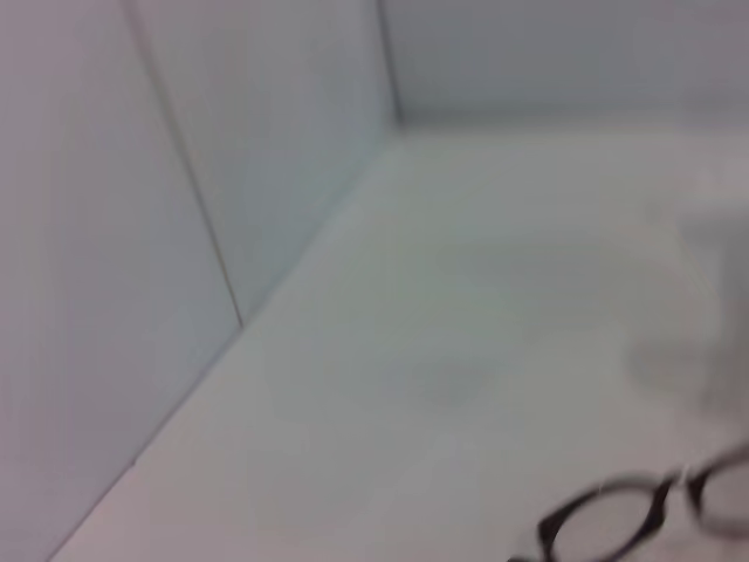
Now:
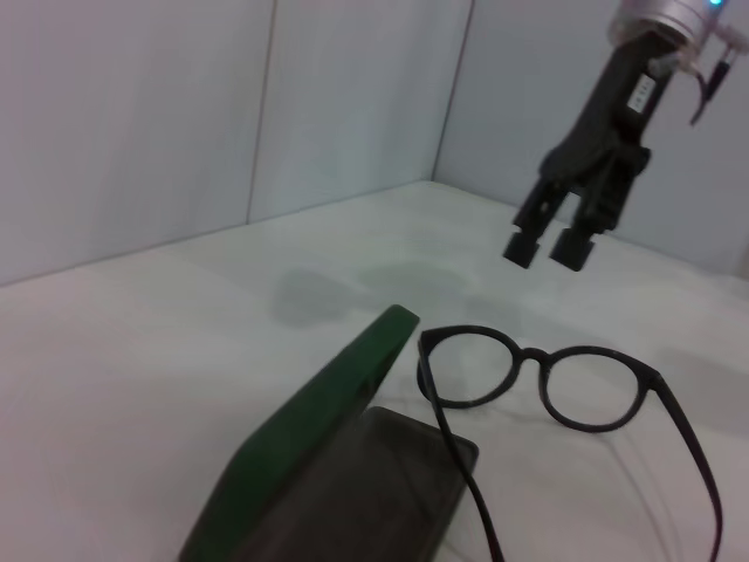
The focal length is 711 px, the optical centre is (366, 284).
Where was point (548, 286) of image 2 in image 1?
[601, 261]
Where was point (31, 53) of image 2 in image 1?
out of view
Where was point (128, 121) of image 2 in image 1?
[64, 343]
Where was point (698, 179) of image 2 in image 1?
[712, 45]
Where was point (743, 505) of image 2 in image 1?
out of view
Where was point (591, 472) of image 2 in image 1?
out of view
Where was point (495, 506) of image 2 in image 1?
out of view
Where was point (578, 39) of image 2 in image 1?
out of view
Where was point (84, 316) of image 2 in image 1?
out of view
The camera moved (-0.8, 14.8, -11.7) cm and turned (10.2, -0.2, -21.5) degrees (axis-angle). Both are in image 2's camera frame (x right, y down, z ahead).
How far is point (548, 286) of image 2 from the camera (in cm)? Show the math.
In image 1: (601, 261)
Lens distortion: small
Corrected for the turn = (601, 261) rotated by (-10.2, 0.2, 21.5) degrees = (577, 476)
Disparity in y = 476 - 286 = 190 px
Pixels from centre = 476 - 284 = 192 px
Depth = (focal length * move down - pixels from centre * move ahead) / disparity = (711 * 14.8 - 192 * (-11.7)) / 190 = (10522.8 - (-2246.4)) / 190 = 12769.2 / 190 = 67.2 cm
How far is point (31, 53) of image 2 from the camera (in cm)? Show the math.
In image 1: out of view, so can't triangulate
Estimated depth ~ 41.3 cm
